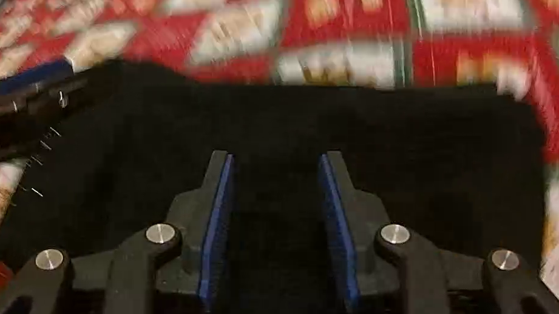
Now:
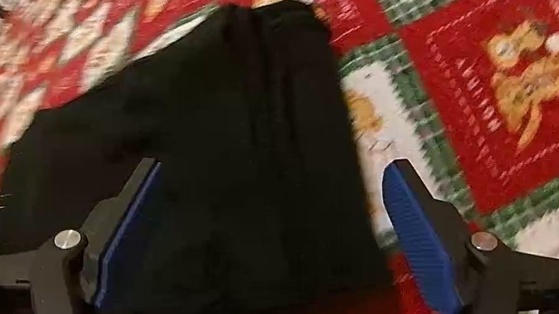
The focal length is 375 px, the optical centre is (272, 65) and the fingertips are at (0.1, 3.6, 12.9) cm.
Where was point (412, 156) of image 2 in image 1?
out of view
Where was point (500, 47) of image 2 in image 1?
out of view
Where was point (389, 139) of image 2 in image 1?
out of view
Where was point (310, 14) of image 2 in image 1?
[532, 117]
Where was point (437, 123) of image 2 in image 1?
out of view
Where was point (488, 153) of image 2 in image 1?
out of view
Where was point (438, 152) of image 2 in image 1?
out of view
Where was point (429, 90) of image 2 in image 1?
out of view
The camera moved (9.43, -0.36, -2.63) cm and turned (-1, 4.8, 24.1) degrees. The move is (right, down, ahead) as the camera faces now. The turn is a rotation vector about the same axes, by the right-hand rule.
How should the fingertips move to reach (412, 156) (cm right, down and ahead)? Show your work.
Match in image 1: out of view, so can't triangulate
Estimated depth ≈ 14.3 cm
Right of the camera ≈ 5.7 cm
Down from the camera ≈ 3.7 cm
Offset = (right, down, depth) − fingertips = (5.7, 3.7, 14.3) − (0.1, 3.6, 12.9) = (5.6, 0.1, 1.4) cm
Between the fingers? no
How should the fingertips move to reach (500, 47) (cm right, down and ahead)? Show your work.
Match in image 1: out of view, so can't triangulate
Estimated depth ≈ 14.2 cm
Right of the camera ≈ 10.0 cm
Down from the camera ≈ -0.8 cm
Offset = (right, down, depth) − fingertips = (10.0, -0.8, 14.2) − (0.1, 3.6, 12.9) = (9.9, -4.4, 1.3) cm
Between the fingers? no
